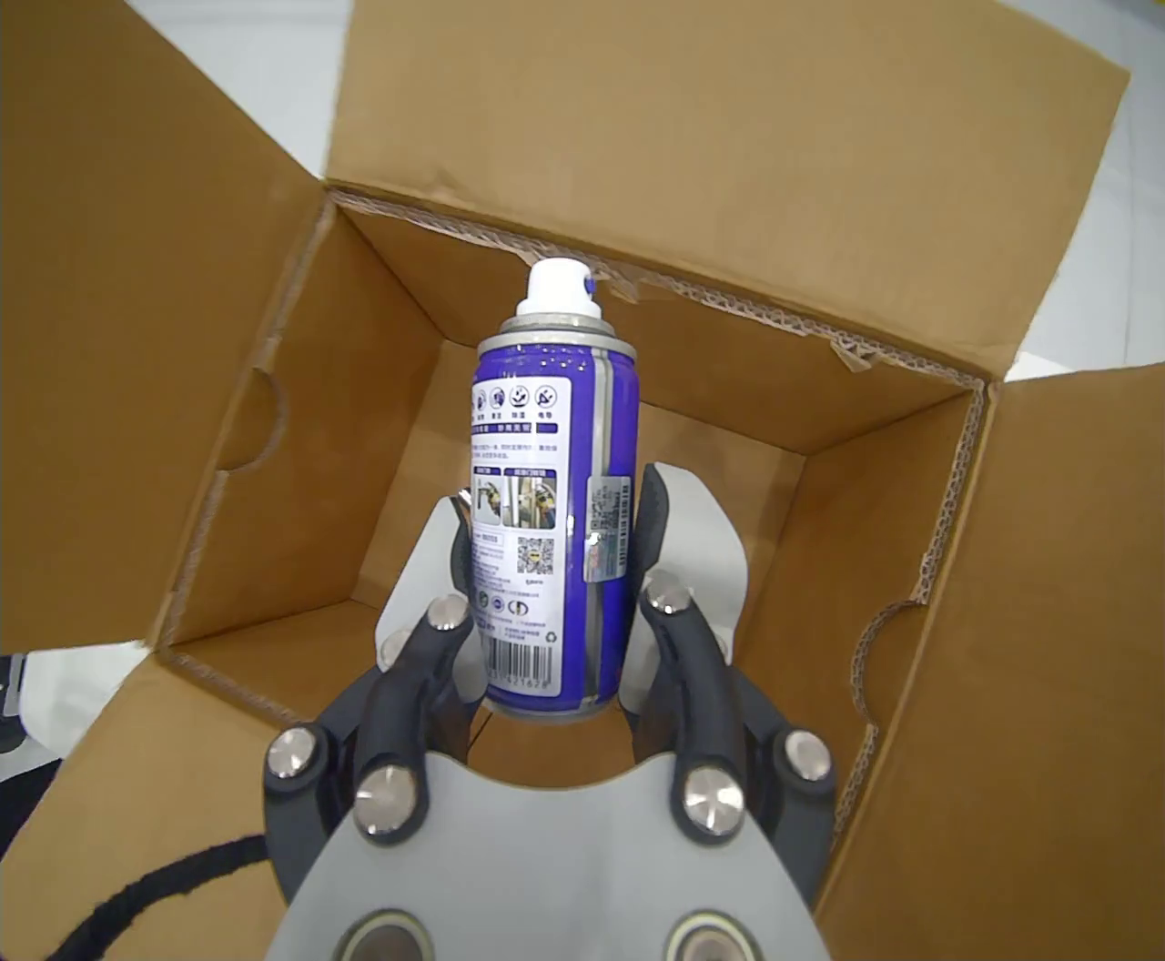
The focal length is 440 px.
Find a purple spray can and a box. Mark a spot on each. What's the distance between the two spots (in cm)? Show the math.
Purple spray can: pixel (546, 511), depth ~ 9.7 cm
Box: pixel (691, 126), depth ~ 15.5 cm
Offset in the image plane ~ 15.1 cm
Depth offset = 15.5 - 9.7 = 5.8 cm
Distance = sqrt(offset in the image plane**2 + depth offset**2) = sqrt(15.1**2 + 5.8**2) = 16.2 cm
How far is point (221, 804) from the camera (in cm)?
16.9
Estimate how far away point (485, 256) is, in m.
0.198
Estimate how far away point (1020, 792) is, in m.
0.119
